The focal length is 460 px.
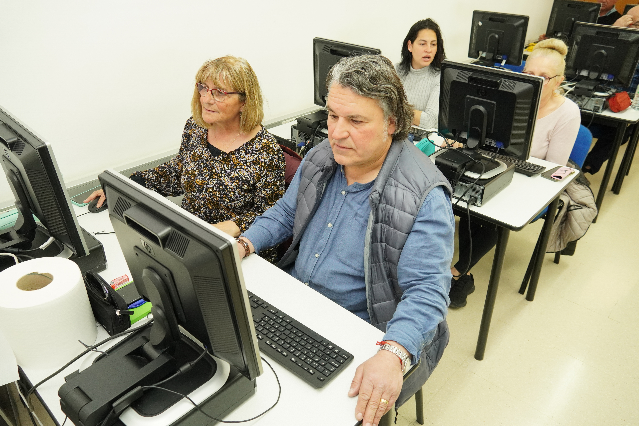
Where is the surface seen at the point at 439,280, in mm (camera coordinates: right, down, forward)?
(313, 177, 1192)

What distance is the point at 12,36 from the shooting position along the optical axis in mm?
1892

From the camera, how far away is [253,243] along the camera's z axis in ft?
5.00

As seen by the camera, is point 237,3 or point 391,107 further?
point 237,3

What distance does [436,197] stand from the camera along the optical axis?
1.25 metres

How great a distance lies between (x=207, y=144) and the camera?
1883 mm

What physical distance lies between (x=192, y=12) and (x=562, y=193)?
2.09 m

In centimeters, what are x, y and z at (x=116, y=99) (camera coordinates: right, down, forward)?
(-102, -57, 229)

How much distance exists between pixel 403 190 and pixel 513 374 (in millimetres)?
1229

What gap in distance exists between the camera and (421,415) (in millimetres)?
1754

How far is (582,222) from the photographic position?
2.21 m

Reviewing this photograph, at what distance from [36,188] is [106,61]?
1174mm

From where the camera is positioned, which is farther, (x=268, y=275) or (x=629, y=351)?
(x=629, y=351)

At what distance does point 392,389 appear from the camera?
1026mm

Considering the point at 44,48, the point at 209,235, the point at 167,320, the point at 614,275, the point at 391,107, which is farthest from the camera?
the point at 614,275

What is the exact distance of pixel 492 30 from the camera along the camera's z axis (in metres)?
3.79

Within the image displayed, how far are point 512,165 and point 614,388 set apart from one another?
103 cm

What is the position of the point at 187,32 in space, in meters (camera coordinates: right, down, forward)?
(-0.71, -0.96, 2.44)

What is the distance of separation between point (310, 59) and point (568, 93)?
1811mm

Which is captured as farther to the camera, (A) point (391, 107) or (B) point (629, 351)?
(B) point (629, 351)

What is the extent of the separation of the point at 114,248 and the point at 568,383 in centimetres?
190

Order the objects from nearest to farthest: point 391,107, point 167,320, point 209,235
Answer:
point 209,235 → point 167,320 → point 391,107

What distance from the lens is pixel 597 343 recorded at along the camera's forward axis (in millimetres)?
2146
